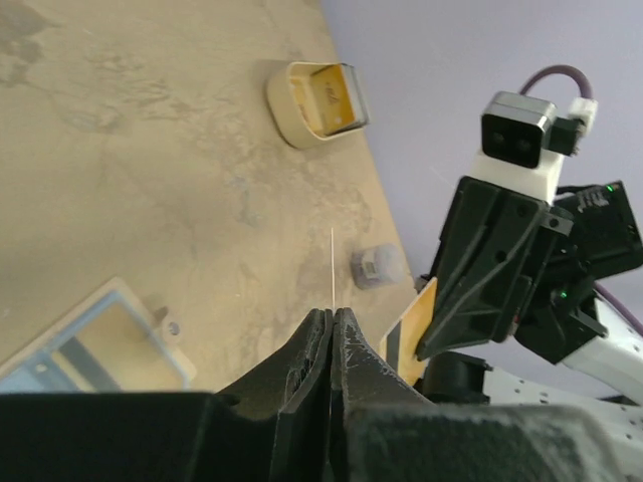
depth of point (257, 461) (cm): 4.7
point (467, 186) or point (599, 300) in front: point (467, 186)
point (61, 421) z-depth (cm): 3.3
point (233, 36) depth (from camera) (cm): 51.6
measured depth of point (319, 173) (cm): 60.1
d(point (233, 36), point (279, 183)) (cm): 17.9
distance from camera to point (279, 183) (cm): 52.5
